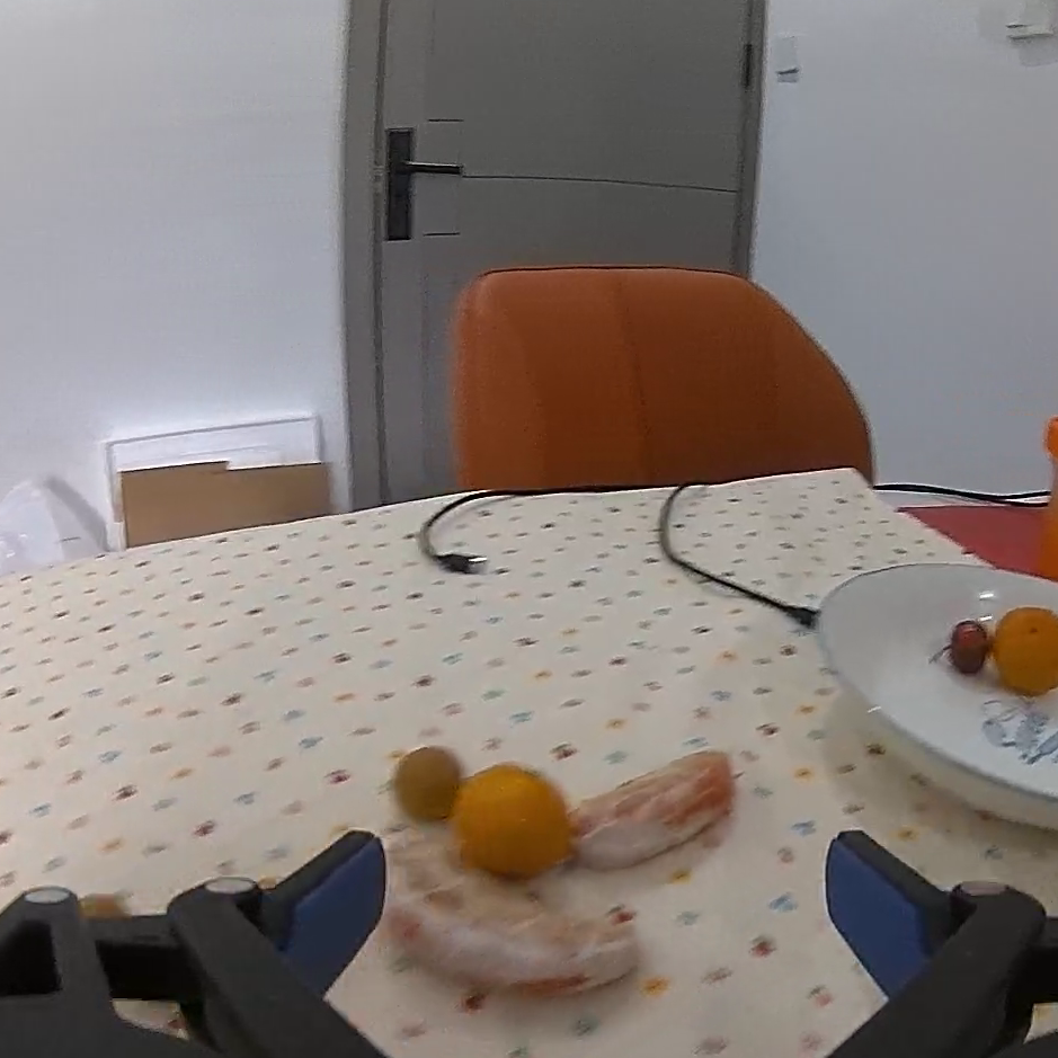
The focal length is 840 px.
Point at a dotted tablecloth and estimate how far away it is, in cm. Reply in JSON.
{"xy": [167, 682], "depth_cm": 36.0}
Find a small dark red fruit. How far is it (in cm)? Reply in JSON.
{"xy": [966, 645], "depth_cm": 38.0}
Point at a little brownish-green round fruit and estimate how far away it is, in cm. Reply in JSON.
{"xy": [426, 782], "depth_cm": 28.5}
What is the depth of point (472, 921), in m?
0.227
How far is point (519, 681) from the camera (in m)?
0.373
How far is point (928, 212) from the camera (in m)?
1.181
